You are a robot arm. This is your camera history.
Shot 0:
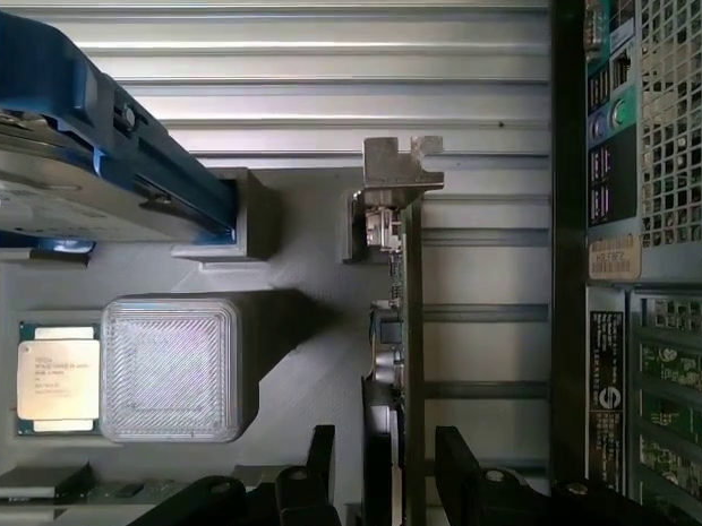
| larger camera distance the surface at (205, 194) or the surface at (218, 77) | The surface at (218, 77) |
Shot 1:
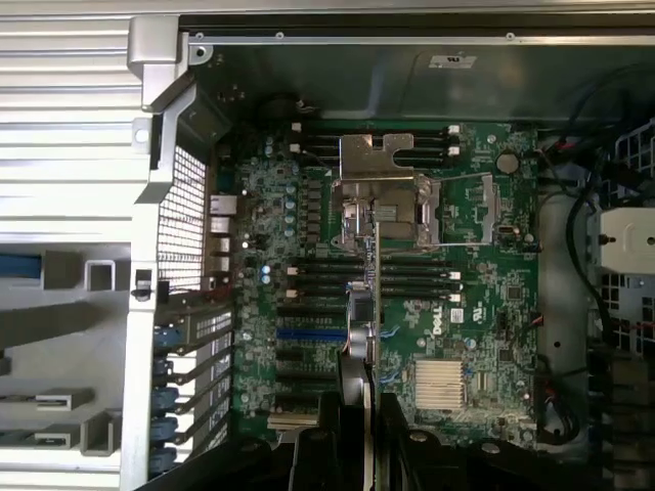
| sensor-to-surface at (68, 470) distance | 40.7cm |
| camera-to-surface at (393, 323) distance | 38.1cm |
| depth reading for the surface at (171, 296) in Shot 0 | 8.7cm |
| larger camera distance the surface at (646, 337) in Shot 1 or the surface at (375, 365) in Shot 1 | The surface at (646, 337) in Shot 1 |
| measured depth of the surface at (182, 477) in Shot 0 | 22.0cm |
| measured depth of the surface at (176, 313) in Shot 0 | 8.5cm |
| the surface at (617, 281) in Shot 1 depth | 34.9cm |
